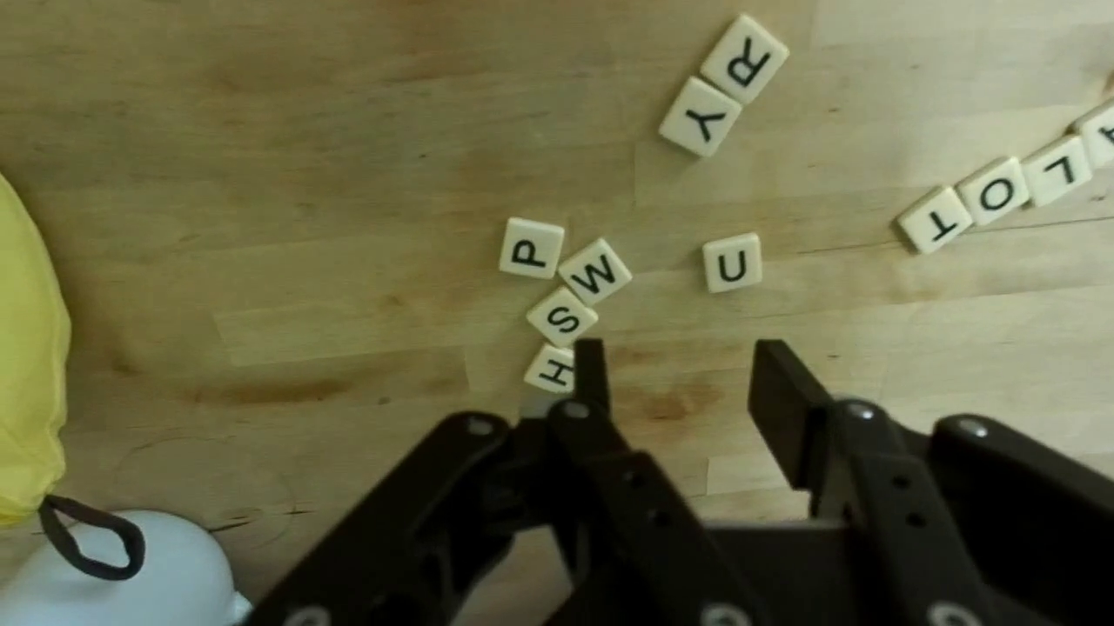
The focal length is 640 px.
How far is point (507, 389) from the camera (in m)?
0.243
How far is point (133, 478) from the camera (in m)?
0.253
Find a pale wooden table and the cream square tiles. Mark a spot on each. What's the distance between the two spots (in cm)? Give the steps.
Pale wooden table: at (348, 130), depth ≈ 18.7 cm
Cream square tiles: at (734, 263), depth ≈ 21.7 cm
Difference in the image plane ≈ 12.6 cm
Depth difference = 21.7 - 18.7 = 3.0 cm
Straight-line distance = √(difference in the image plane² + depth difference²) = √(12.6² + 3.0²) = 13.0 cm
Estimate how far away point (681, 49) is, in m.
0.182
